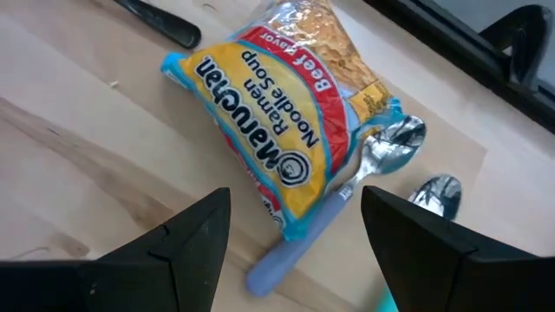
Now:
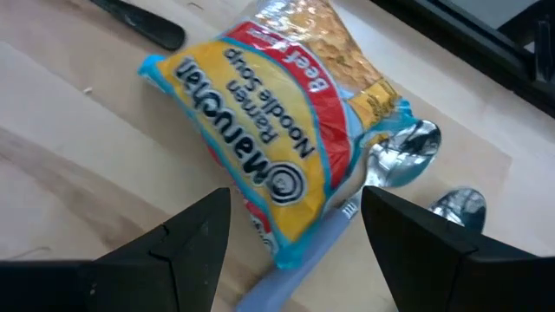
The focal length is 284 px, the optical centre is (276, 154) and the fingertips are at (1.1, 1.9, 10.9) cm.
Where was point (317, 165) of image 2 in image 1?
[321, 153]
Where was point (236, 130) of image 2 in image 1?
[251, 122]
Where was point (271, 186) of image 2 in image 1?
[281, 171]
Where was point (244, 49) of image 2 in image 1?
[259, 52]
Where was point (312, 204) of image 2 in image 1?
[315, 186]
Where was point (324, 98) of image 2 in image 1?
[327, 96]
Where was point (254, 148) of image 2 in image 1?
[267, 138]
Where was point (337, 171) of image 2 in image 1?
[336, 159]
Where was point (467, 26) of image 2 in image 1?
[453, 30]
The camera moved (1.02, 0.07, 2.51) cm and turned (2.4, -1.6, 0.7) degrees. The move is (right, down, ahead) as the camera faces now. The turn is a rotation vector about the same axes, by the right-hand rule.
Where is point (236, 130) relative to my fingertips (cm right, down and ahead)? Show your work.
Same point in image 1: (251, 122)
Lens distortion: small
Corrected for the turn = (251, 122) rotated by (-2.4, 1.6, -0.7) degrees = (259, 134)
Disparity in x = 259 - 236 = 23 px
Pixels from centre = 259 - 276 = -17 px
Depth = (focal length × move right - pixels from centre × move ahead) / disparity = (284 × 1.02 - (-17) × 2.51) / 23 = (289.68 - (-42.67)) / 23 = 332.35 / 23 = 14.5 cm
Right of the camera = (x - centre x) × depth / focal length = (236 - 276) × 14.5 / 284 = -2.0 cm
Down from the camera = (y - centre y) × depth / focal length = (130 - 154) × 14.5 / 284 = -1.2 cm
From the fingertips = (right, down, depth) - fingertips = (-2.0, -1.2, 14.5) - (1.1, 1.9, 10.9) = (-3.1, -3.1, 3.6) cm
Between the fingers? no
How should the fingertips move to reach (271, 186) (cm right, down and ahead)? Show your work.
Same point in image 1: (281, 171)
Lens distortion: small
Corrected for the turn = (281, 171) rotated by (-2.4, 1.6, -0.7) degrees = (289, 183)
Disparity in x = 289 - 271 = 18 px
Pixels from centre = 289 - 276 = 13 px
Depth = (focal length × move right - pixels from centre × move ahead) / disparity = (284 × 1.02 - 13 × 2.51) / 18 = (289.68 - 32.63) / 18 = 257.05 / 18 = 14.3 cm
Right of the camera = (x - centre x) × depth / focal length = (271 - 276) × 14.3 / 284 = -0.3 cm
Down from the camera = (y - centre y) × depth / focal length = (186 - 154) × 14.3 / 284 = 1.6 cm
From the fingertips = (right, down, depth) - fingertips = (-0.3, 1.6, 14.3) - (1.1, 1.9, 10.9) = (-1.4, -0.3, 3.4) cm
Between the fingers? no
